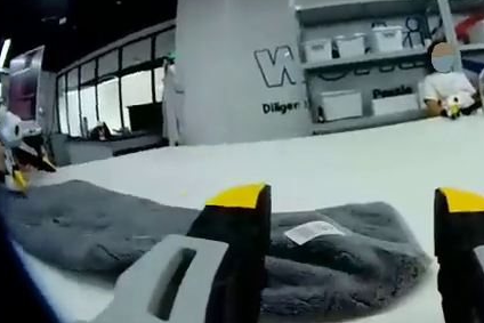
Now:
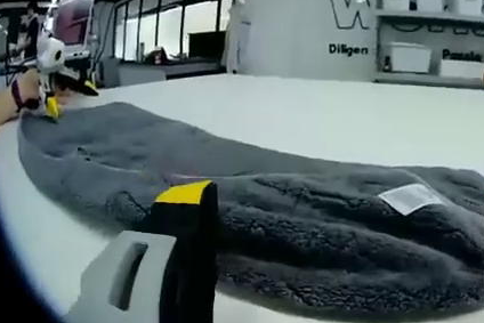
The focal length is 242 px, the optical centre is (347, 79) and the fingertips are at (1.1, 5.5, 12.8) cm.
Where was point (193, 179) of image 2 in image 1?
[152, 237]
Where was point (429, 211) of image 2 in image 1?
[319, 240]
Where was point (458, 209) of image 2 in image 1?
[353, 235]
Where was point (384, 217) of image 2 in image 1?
[287, 248]
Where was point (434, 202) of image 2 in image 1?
[326, 233]
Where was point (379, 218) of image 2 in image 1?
[284, 249]
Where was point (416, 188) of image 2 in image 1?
[313, 224]
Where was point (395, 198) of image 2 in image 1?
[297, 233]
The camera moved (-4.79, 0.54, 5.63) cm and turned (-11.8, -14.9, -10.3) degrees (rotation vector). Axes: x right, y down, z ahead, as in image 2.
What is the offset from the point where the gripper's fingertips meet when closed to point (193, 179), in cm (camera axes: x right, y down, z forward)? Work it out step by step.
In image 1: (152, 237)
Lens distortion: too large to triangulate
Depth ≈ 17.5 cm
Right of the camera ≈ -14.1 cm
Down from the camera ≈ 9.1 cm
Offset = (right, down, depth) - fingertips = (-14.1, 9.1, 17.5) - (1.1, 5.5, 12.8) = (-15.2, 3.6, 4.7) cm
Would closing now pinch that exact spot? no
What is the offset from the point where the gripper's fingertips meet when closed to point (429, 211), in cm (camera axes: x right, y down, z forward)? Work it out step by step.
In image 1: (319, 240)
Lens distortion: too large to triangulate
Depth ≈ 13.3 cm
Right of the camera ≈ 5.3 cm
Down from the camera ≈ 8.5 cm
Offset = (right, down, depth) - fingertips = (5.3, 8.5, 13.3) - (1.1, 5.5, 12.8) = (4.2, 3.0, 0.5) cm
Would closing now pinch that exact spot? no
